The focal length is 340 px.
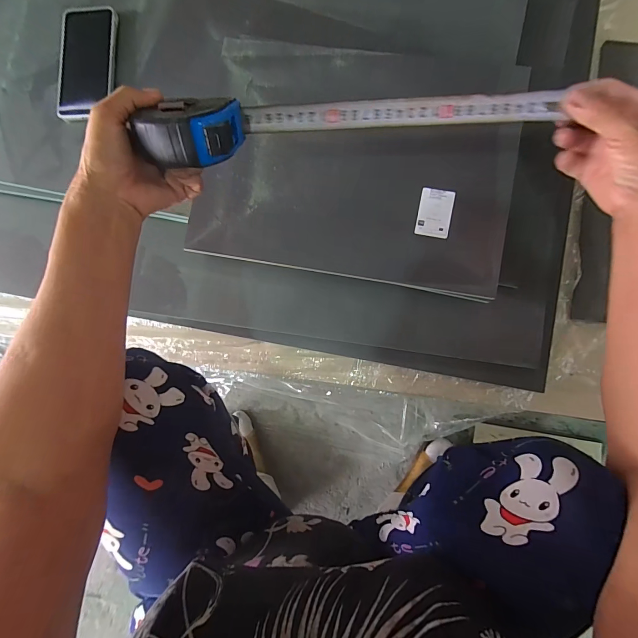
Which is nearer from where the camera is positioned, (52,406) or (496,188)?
(52,406)

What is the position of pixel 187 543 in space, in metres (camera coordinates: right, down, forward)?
(-0.126, 0.215, 0.329)

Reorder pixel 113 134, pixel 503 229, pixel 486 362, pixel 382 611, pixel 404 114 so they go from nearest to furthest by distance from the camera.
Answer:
pixel 382 611, pixel 113 134, pixel 404 114, pixel 503 229, pixel 486 362

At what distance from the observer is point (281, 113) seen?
1.041 feet

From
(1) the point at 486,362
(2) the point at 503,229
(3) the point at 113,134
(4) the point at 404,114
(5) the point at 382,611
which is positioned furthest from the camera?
(1) the point at 486,362

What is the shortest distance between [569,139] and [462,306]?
215 millimetres

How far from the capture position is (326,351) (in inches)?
19.62

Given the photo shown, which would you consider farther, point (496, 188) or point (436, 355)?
point (436, 355)

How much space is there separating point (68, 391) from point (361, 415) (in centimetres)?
47.6

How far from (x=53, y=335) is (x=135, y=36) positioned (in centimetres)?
48.3

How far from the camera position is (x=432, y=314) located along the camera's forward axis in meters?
0.48

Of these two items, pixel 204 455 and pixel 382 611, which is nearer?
pixel 382 611

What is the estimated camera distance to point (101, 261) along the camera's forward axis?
0.27 m

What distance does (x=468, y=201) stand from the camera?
42.9 centimetres

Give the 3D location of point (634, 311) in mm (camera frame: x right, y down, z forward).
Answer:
(258, -6, 282)

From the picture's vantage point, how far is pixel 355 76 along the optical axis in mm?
448

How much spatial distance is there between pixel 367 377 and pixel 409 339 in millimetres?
81

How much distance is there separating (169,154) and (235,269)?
8.45 inches

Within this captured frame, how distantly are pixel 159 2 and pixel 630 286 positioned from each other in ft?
2.22

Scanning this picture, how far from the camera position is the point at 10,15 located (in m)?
0.52

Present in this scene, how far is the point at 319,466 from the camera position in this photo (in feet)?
2.07

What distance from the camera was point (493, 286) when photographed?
1.371 feet

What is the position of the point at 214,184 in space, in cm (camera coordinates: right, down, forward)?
(-13.8, -17.7, 45.4)
